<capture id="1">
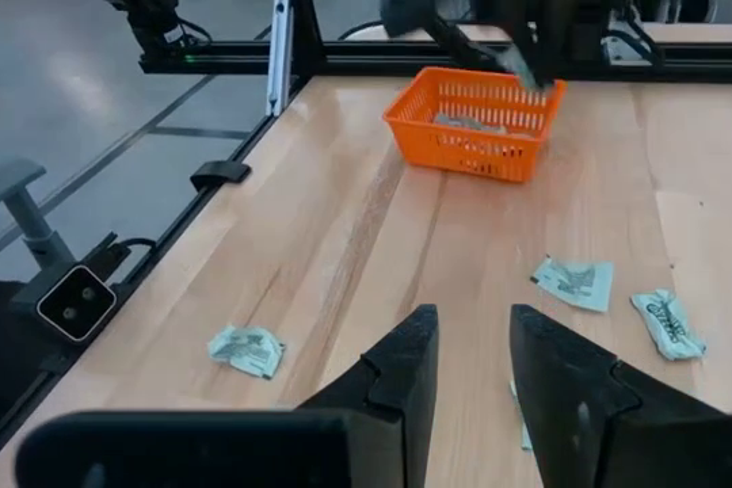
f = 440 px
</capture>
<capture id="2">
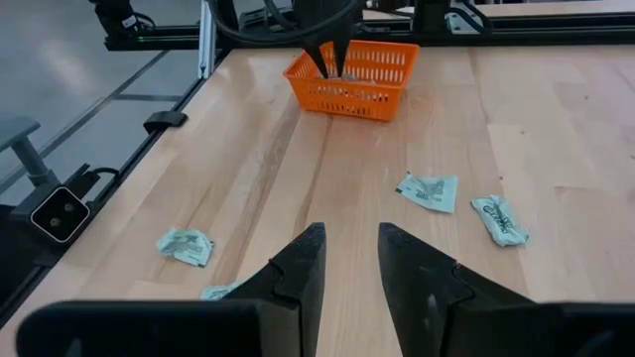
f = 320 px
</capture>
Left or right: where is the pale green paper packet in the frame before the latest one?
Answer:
right
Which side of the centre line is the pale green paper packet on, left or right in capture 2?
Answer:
right
